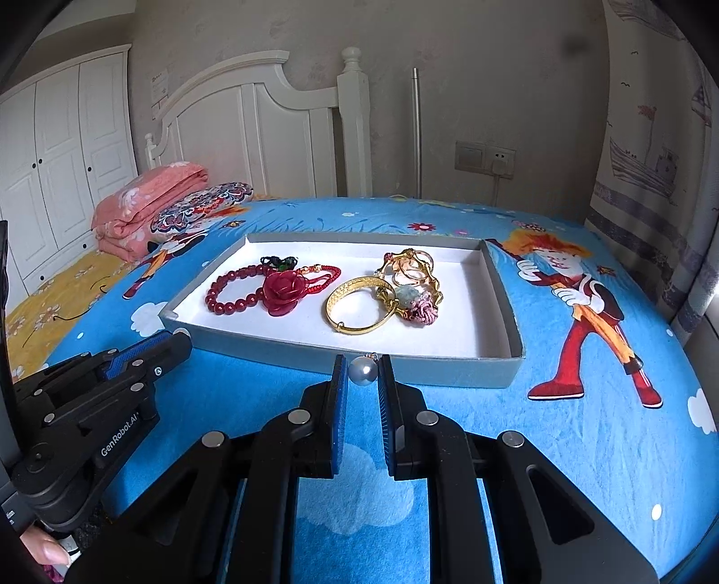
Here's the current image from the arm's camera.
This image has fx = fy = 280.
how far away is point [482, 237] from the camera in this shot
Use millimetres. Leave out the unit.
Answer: 360
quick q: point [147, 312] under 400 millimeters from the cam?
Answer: yes
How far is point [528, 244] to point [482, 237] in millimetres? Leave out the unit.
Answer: 70
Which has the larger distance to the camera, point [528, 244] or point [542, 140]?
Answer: point [542, 140]
